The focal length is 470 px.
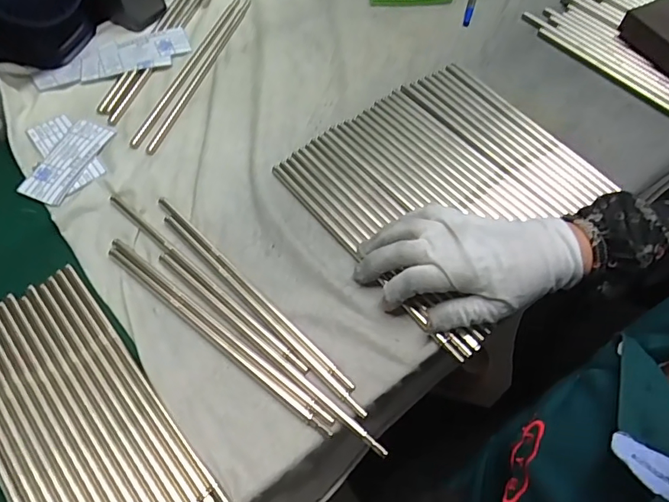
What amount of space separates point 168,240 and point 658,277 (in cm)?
38.5

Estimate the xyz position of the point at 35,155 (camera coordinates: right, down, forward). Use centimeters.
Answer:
(-28.8, -9.2, 45.1)

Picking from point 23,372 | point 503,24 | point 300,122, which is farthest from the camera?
point 503,24

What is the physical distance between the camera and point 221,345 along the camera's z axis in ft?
1.172

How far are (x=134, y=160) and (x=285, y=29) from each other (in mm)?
230

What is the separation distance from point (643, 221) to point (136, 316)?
390mm

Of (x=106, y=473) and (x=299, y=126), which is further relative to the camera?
(x=299, y=126)

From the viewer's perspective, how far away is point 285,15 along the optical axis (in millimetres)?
543

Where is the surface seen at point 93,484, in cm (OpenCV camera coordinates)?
(-16.2, 15.7, 31.5)

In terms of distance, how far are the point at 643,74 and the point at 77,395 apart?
2.022 ft

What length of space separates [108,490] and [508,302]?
0.993ft

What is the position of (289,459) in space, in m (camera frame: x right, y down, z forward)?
(-0.031, 0.144, 0.322)

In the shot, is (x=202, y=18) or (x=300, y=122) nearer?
(x=300, y=122)

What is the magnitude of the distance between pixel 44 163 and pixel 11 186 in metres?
0.035

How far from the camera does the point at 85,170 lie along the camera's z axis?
0.441 metres

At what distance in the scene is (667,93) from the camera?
48.9 centimetres

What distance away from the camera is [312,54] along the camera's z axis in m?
0.516

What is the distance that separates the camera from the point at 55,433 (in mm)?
330

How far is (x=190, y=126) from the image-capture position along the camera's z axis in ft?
1.526

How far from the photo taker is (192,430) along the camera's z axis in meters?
0.330

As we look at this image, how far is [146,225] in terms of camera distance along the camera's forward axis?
0.410m

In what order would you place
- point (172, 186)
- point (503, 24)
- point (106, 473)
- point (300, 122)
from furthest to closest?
point (503, 24) → point (300, 122) → point (172, 186) → point (106, 473)

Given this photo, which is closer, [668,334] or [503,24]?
[668,334]
